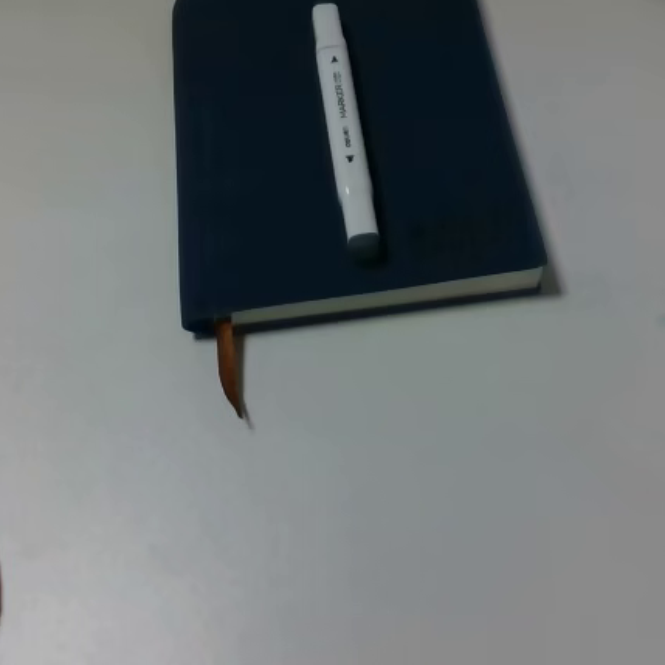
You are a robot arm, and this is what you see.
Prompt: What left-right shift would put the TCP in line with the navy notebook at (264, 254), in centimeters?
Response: The left/right gap between the gripper fingers and the navy notebook at (264, 254) measures 3.7cm to the left.

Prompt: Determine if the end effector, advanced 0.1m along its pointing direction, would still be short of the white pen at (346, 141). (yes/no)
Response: Yes

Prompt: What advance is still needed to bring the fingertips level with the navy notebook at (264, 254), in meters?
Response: For the fingertips to be even with the navy notebook at (264, 254), the arm must advance 0.277m.

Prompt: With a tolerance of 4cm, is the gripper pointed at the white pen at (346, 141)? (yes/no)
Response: Yes

